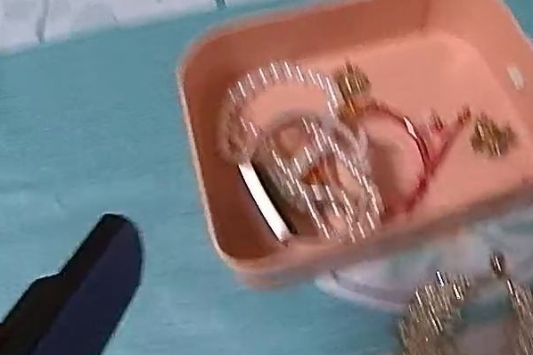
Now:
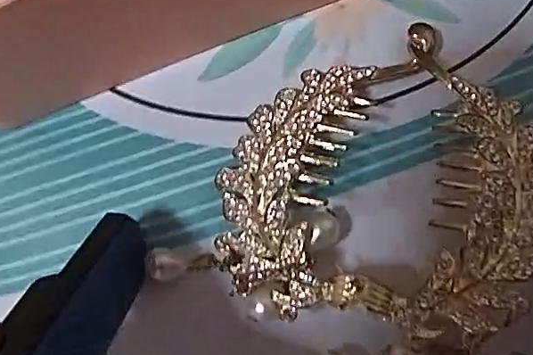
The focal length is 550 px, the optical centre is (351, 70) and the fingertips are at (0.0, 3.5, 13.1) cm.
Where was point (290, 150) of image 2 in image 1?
[433, 314]
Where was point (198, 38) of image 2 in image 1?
[383, 254]
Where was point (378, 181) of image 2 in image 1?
[474, 327]
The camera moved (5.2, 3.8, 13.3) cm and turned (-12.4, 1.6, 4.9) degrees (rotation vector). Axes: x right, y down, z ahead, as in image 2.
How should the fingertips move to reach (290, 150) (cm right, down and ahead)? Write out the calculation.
Match in image 1: (433, 314)
Lens distortion: too large to triangulate
Depth ~ 12.0 cm
Right of the camera = (x - centre x) * depth / focal length = (290 - 351) * 12.0 / 550 = -1.3 cm
Down from the camera = (y - centre y) * depth / focal length = (150 - 70) * 12.0 / 550 = 1.7 cm
From the fingertips = (right, down, depth) - fingertips = (-1.3, 1.7, 12.0) - (0.0, 3.5, 13.1) = (-1.3, -1.8, -1.1) cm
If I closed now, would that point be between the fingertips? no
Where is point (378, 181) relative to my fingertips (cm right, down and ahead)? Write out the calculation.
Match in image 1: (474, 327)
Lens distortion: too large to triangulate
Depth ~ 12.3 cm
Right of the camera = (x - centre x) * depth / focal length = (378 - 351) * 12.3 / 550 = 0.6 cm
Down from the camera = (y - centre y) * depth / focal length = (181 - 70) * 12.3 / 550 = 2.5 cm
From the fingertips = (right, down, depth) - fingertips = (0.6, 2.5, 12.3) - (0.0, 3.5, 13.1) = (0.6, -1.0, -0.8) cm
If I closed now, would that point be between the fingertips? maybe
